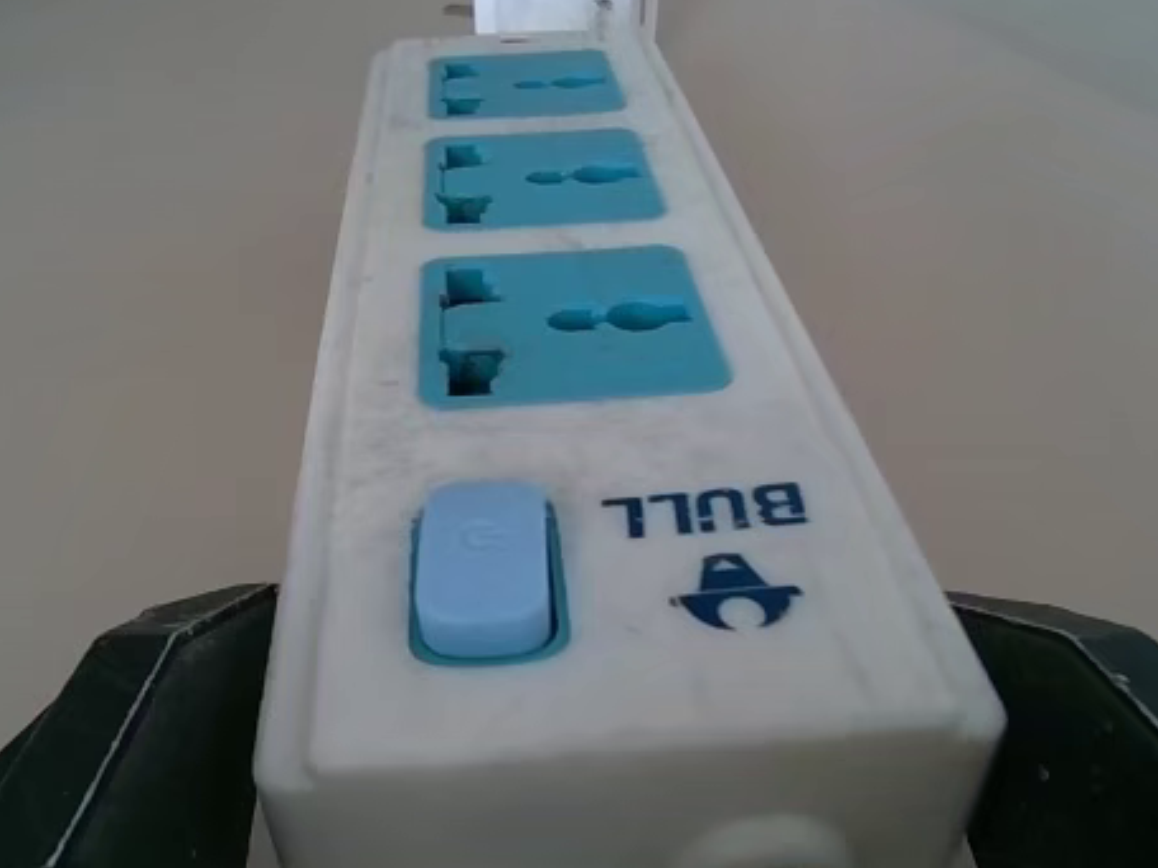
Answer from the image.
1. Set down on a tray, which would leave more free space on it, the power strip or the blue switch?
the blue switch
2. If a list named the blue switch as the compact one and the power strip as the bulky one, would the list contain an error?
no
